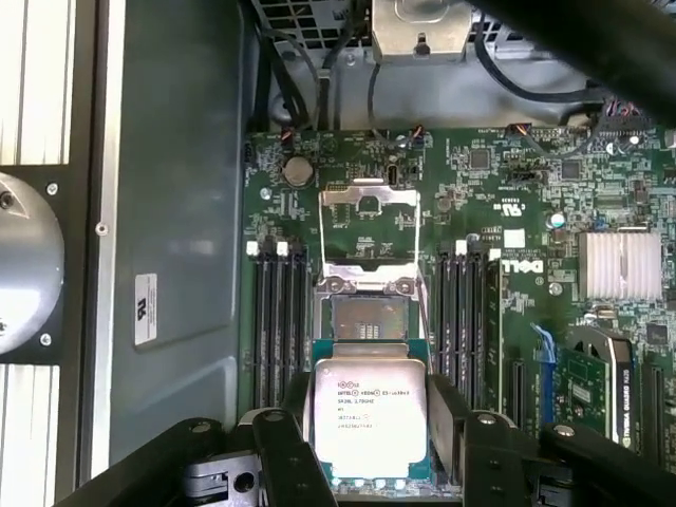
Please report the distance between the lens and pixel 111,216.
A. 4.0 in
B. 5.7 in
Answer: B
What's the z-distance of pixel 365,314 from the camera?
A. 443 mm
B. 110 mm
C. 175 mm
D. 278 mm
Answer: D
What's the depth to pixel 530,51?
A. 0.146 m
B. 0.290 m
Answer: B
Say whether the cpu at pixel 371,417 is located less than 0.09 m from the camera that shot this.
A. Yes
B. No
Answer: B
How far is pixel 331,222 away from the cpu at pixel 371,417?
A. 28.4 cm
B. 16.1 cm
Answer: B
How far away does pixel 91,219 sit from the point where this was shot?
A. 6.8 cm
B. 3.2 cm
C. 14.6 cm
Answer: C
